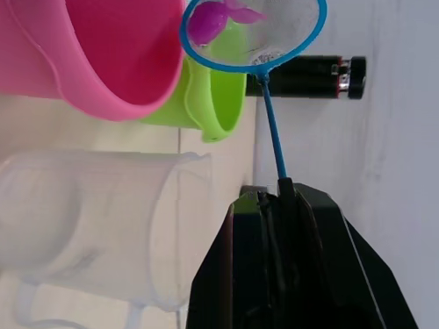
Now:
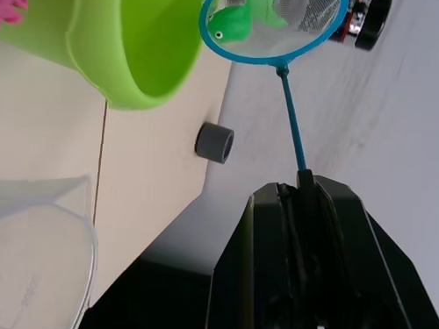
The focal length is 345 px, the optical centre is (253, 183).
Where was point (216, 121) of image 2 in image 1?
[251, 183]
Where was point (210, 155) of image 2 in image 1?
hidden
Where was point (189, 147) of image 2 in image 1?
hidden
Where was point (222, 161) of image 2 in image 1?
hidden
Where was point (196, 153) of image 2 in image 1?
hidden
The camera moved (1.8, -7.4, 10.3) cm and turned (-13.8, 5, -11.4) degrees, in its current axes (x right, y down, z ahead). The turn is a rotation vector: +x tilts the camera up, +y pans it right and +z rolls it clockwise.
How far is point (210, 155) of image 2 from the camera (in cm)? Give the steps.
Same point in image 1: hidden, so can't triangulate
Depth by eye ≈ 58.0 cm
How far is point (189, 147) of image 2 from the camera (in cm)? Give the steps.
Same point in image 1: hidden, so can't triangulate
Depth by eye ≈ 55.9 cm
